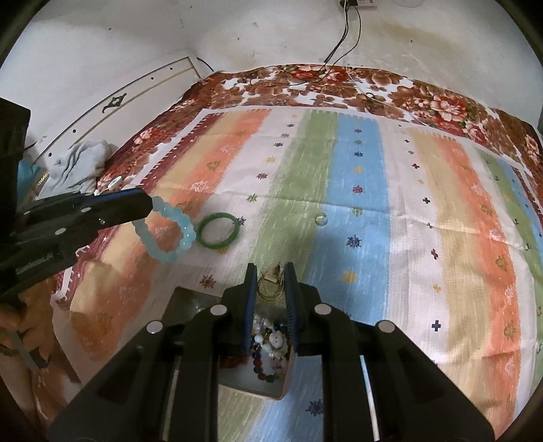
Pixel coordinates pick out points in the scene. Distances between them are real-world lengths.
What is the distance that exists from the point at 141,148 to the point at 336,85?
2.661 ft

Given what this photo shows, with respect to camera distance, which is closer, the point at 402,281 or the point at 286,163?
the point at 402,281

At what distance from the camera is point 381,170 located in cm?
38.5

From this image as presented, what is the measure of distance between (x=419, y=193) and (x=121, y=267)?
589mm

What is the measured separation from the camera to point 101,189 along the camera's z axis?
48.3 cm

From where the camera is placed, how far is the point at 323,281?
265 mm

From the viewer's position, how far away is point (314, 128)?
0.53m

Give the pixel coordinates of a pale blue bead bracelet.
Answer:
(168, 234)

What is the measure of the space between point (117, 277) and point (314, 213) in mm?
375

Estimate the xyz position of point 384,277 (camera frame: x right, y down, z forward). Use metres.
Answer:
(0.155, 0.080, 0.251)

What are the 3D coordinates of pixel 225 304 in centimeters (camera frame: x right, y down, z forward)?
(-2.0, 3.7, 8.5)

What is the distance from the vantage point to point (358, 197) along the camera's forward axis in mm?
350

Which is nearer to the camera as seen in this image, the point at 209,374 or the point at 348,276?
the point at 209,374

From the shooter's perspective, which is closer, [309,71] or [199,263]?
[199,263]

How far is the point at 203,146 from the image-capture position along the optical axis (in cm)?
54.9

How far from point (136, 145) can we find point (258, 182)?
1.953ft

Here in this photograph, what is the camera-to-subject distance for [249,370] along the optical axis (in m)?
0.20

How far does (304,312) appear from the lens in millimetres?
79

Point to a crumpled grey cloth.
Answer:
[78,166]
